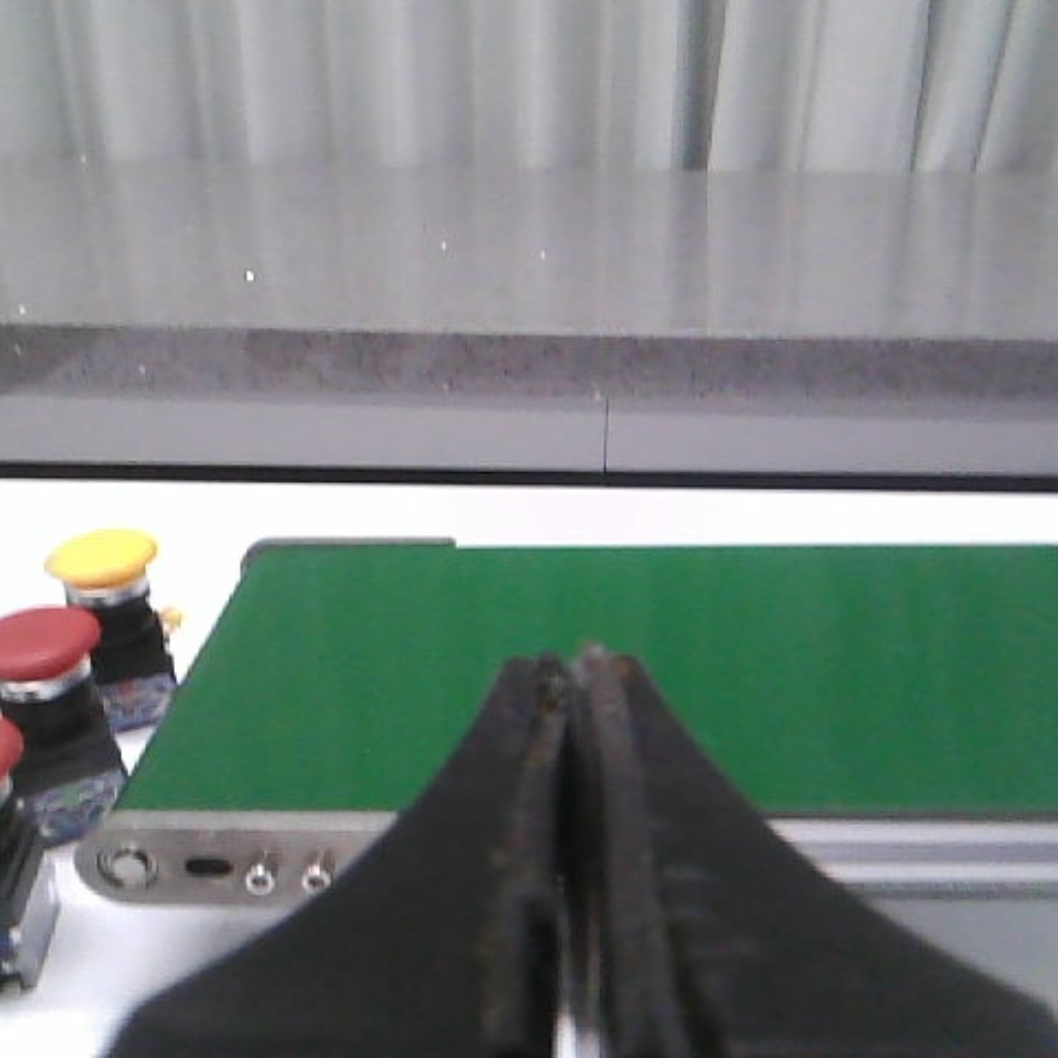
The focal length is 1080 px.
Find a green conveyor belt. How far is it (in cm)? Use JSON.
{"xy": [856, 682], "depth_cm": 33.2}
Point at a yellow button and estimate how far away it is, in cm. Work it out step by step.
Location: (95, 560)
Opposite edges: (47, 559), (150, 559)
Size in pixels = 150 − 47 = 103 px
Real size ≈ 3.5 cm
Distance from the camera = focal length × real size ÷ size in pixels = 1080 × 3.5 ÷ 103 = 36.7 cm
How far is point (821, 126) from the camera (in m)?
0.981
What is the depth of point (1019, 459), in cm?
62.1
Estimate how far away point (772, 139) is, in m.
0.988
